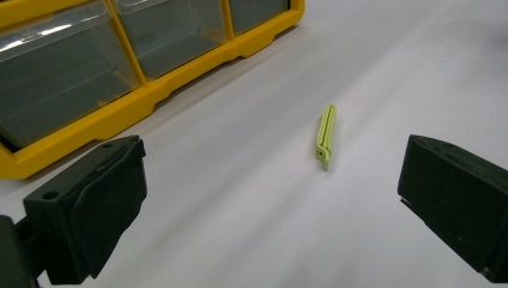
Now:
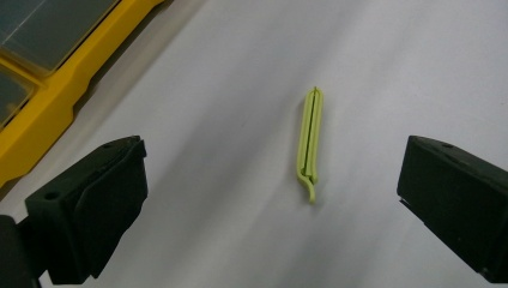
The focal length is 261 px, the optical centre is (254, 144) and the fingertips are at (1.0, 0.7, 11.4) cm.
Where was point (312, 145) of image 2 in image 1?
[328, 133]
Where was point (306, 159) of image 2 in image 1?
[323, 137]
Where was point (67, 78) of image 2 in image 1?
[161, 84]
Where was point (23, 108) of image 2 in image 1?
[124, 95]
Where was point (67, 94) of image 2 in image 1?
[156, 94]
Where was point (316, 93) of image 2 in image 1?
[332, 107]
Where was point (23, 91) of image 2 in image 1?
[128, 87]
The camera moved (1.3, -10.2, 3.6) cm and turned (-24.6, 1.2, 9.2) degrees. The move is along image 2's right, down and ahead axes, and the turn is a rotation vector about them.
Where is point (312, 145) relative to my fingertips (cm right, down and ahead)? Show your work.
In image 1: (328, 133)
Lens distortion: small
Corrected for the turn = (328, 133) rotated by (24.6, -1.2, -9.2) degrees = (319, -2)
Shift in y = -2 - 145 = -147 px
Pixels from centre = -2 - 144 = -146 px
Depth = (focal length * move down - pixels from centre * move ahead) / shift = (261 * (-10.2) - (-146) * 3.6) / (-147) = (-2662.2 - (-525.6)) / (-147) = -2136.6 / (-147) = 14.5 cm
Right of the camera = (x - centre x) * depth / focal length = (312 - 254) * 14.5 / 261 = 3.2 cm
Down from the camera = (y - centre y) * depth / focal length = (145 - 144) * 14.5 / 261 = 0.1 cm
Offset = (right, down, depth) - fingertips = (3.2, 0.1, 14.5) - (1.0, 0.7, 11.4) = (2.2, -0.6, 3.1) cm
Would closing now pinch that exact spot? no
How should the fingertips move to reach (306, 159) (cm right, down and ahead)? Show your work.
In image 1: (323, 137)
Lens distortion: small
Corrected for the turn = (323, 137) rotated by (24.6, -1.2, -9.2) degrees = (313, 4)
Shift in y = 4 - 159 = -155 px
Pixels from centre = 4 - 144 = -140 px
Depth = (focal length * move down - pixels from centre * move ahead) / shift = (261 * (-10.2) - (-140) * 3.6) / (-155) = (-2662.2 - (-504)) / (-155) = -2158.2 / (-155) = 13.9 cm
Right of the camera = (x - centre x) * depth / focal length = (306 - 254) * 13.9 / 261 = 2.8 cm
Down from the camera = (y - centre y) * depth / focal length = (159 - 144) * 13.9 / 261 = 0.8 cm
Offset = (right, down, depth) - fingertips = (2.8, 0.8, 13.9) - (1.0, 0.7, 11.4) = (1.8, 0.1, 2.5) cm
Would closing now pinch that exact spot? no
